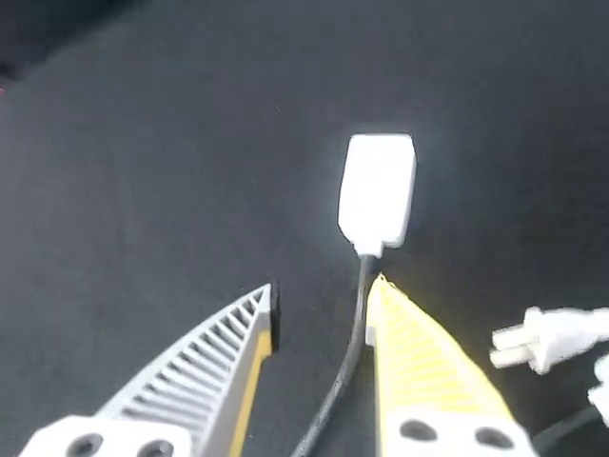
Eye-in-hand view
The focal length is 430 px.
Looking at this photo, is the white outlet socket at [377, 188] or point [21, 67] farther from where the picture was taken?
Point [21, 67]

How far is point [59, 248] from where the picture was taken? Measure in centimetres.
About 28.4 cm

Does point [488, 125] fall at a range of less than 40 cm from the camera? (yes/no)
Yes

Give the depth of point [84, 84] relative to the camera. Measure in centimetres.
About 34.7 cm

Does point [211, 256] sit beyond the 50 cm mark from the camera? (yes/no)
No

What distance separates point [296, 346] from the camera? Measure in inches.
About 8.3 in

